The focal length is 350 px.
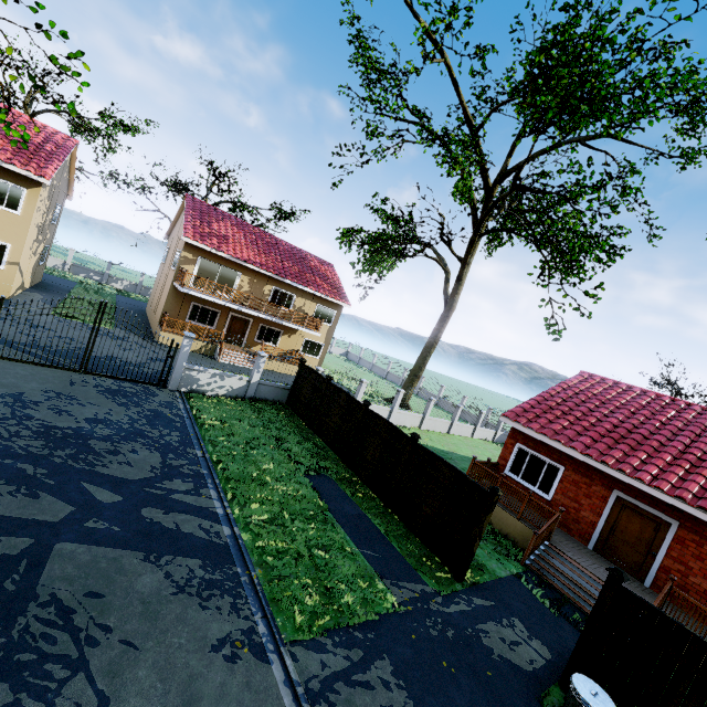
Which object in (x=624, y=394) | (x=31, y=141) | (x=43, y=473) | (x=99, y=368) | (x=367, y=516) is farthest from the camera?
(x=31, y=141)

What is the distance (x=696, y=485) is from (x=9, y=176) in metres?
31.5

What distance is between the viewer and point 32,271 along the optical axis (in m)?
23.0

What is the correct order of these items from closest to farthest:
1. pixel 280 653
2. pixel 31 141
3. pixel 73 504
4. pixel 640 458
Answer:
1. pixel 280 653
2. pixel 73 504
3. pixel 640 458
4. pixel 31 141

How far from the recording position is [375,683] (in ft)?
18.7

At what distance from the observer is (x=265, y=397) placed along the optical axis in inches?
696

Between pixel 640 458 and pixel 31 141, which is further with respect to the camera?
pixel 31 141

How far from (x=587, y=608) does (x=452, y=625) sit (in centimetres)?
495

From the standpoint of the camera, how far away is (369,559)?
28.3 ft

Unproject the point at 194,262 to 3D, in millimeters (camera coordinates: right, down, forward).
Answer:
(-10517, -6047, 23453)

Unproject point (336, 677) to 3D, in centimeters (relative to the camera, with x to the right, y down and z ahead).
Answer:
(-27, 514, 560)

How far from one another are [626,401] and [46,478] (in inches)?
781

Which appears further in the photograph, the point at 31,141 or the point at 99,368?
the point at 31,141

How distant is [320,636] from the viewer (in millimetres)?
6195

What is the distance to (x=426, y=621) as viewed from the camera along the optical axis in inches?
289

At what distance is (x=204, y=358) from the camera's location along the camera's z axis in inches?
883

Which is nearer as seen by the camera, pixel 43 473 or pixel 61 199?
pixel 43 473

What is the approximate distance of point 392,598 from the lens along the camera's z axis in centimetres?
764

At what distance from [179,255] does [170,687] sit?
2339 cm

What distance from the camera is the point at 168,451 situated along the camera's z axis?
1027 cm

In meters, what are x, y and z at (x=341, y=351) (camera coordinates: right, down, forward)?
(-1.79, -0.26, 54.44)

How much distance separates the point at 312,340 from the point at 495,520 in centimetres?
2024

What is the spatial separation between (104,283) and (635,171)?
42.9 m
